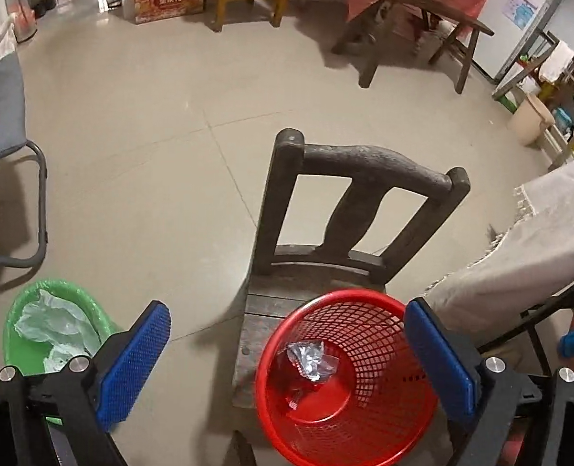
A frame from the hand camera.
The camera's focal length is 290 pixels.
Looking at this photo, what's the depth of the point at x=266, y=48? I'd estimate 120.3 cm.
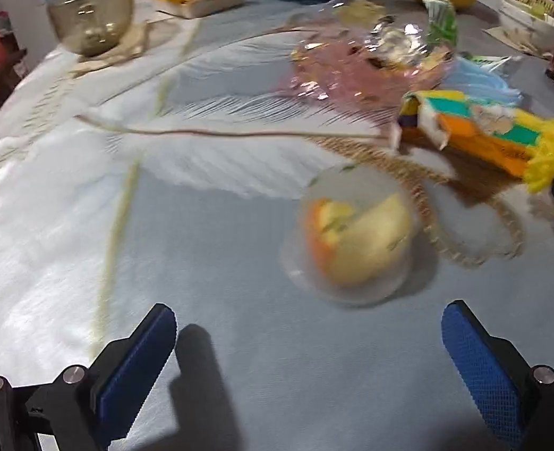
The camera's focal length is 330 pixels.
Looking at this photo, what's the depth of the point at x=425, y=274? I'd estimate 13.1 cm.
